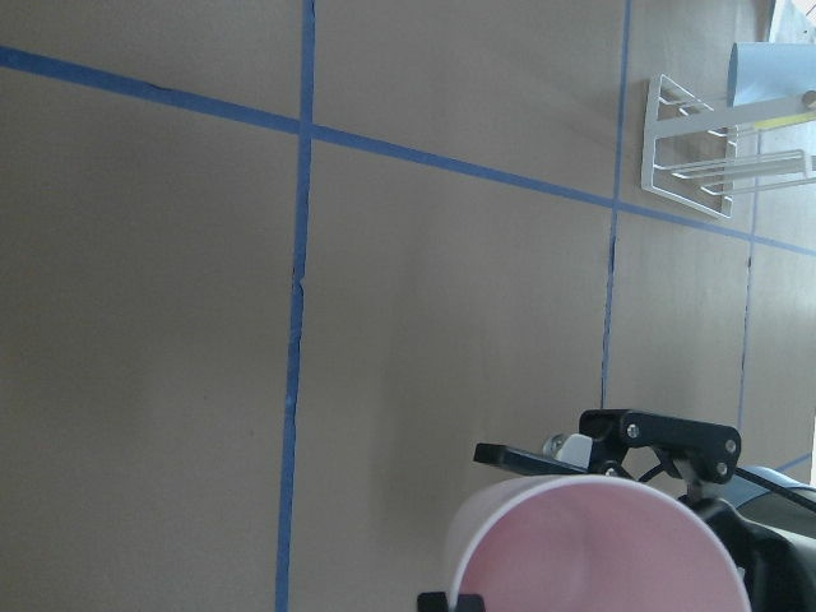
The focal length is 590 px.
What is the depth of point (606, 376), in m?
0.666
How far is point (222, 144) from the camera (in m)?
0.363
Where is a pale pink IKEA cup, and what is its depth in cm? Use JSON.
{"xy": [537, 542], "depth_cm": 25.6}
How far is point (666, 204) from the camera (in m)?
0.731
